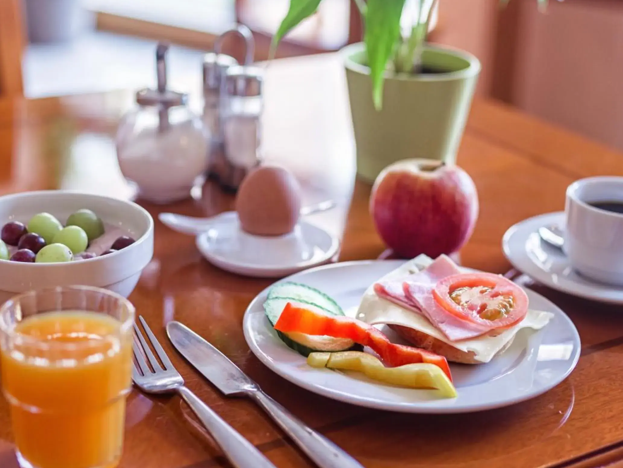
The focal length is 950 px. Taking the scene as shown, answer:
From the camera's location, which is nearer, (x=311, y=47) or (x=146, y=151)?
(x=146, y=151)

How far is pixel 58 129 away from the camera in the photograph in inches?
49.4

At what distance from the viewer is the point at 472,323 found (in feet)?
2.31

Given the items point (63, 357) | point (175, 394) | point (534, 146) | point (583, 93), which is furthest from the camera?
point (583, 93)

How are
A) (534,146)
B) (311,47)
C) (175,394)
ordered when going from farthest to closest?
(311,47), (534,146), (175,394)

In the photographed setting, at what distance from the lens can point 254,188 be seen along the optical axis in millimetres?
916

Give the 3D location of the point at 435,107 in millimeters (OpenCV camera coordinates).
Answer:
(144, -146, 1099)

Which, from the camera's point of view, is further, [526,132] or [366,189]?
[526,132]

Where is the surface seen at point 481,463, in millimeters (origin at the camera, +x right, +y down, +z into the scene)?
(110, 149, 608)

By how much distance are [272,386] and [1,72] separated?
113 centimetres

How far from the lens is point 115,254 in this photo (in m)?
0.73

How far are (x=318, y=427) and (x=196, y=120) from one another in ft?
1.69

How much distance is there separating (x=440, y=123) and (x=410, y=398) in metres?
0.53

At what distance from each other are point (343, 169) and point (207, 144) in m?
0.20

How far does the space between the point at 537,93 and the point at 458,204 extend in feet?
6.77

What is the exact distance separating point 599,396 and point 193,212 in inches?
19.9

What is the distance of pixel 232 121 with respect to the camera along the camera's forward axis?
108 centimetres

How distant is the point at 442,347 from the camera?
70 cm

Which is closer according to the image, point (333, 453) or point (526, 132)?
point (333, 453)

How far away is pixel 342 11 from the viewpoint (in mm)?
2567

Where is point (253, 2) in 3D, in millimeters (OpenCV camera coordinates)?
(-157, -624, 2574)

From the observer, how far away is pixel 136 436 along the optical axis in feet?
2.07

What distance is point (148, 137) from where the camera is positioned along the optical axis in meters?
1.04
